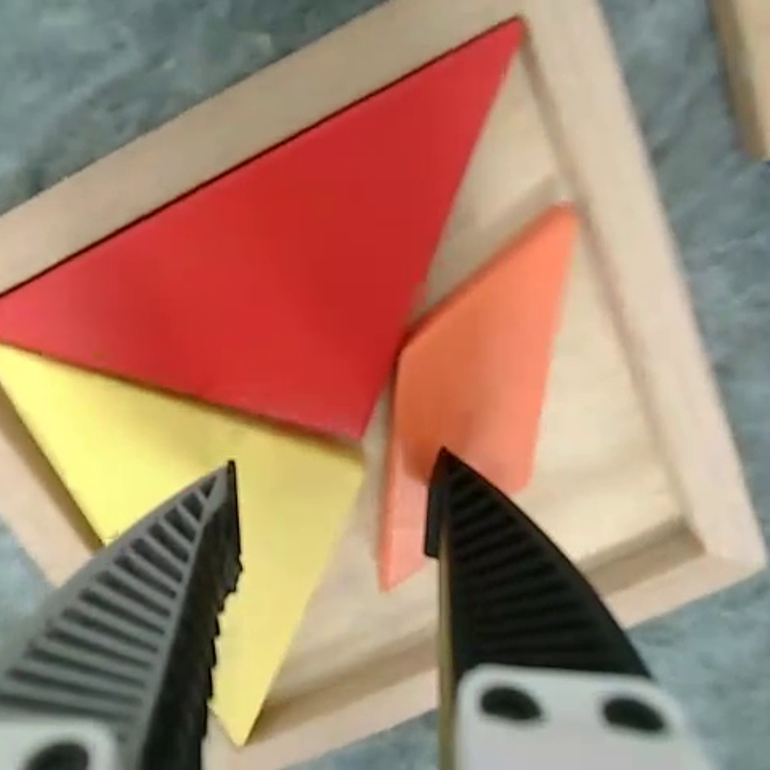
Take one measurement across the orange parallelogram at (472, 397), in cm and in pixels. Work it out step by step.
Real size ≈ 2.8 cm
Edges: (393, 384), (542, 410)
Size in the image = √((542 - 393)² + (410 - 384)²) = 151 px
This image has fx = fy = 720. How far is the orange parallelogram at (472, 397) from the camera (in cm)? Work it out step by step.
Depth = focal length · real size / size in the image = 720 · 2.8 / 151 = 13.4 cm
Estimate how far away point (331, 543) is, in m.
0.134
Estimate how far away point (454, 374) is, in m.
0.124
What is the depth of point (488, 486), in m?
0.114
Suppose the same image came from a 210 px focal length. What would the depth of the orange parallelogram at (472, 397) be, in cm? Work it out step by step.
Depth = focal length · real size / size in the image = 210 · 2.8 / 151 = 3.9 cm
